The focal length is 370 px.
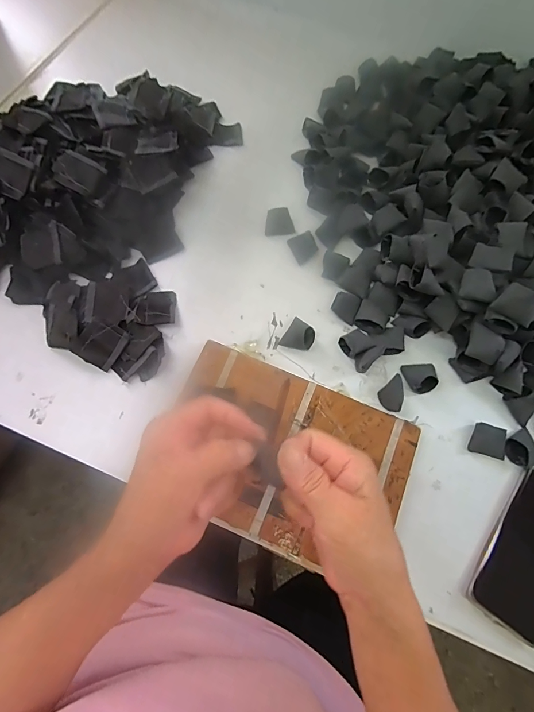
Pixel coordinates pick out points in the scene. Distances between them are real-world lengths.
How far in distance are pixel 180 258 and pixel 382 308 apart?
0.280 m

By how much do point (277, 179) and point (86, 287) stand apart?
12.64 inches

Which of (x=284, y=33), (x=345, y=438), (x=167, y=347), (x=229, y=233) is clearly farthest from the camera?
(x=284, y=33)

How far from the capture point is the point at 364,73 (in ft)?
2.056

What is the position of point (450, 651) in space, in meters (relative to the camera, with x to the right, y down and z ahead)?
(0.503, 0.810, 1.004)

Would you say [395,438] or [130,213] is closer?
[395,438]

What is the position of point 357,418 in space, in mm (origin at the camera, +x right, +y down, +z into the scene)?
(105, 73, 425)

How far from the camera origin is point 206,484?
0.219m

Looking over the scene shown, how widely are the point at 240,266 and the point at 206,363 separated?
15.4cm

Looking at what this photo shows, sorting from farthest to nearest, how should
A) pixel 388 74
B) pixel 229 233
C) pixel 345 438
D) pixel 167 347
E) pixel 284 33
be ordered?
1. pixel 284 33
2. pixel 388 74
3. pixel 229 233
4. pixel 167 347
5. pixel 345 438

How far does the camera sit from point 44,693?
233mm

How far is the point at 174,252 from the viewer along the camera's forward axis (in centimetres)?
50.5

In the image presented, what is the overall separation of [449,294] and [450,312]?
2.1 centimetres

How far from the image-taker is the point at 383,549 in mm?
210

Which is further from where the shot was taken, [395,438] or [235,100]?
[235,100]

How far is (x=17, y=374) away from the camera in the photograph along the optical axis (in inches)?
17.21

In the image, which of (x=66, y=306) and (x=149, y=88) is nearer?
(x=66, y=306)

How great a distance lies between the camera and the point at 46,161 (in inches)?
18.04

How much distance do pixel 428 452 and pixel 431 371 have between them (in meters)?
0.095

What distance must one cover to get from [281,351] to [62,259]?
0.296 m

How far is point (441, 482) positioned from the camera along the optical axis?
1.371 feet

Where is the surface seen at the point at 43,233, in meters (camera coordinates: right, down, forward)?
(-0.283, -0.155, 0.463)

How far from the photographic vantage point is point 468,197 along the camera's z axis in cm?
48.6
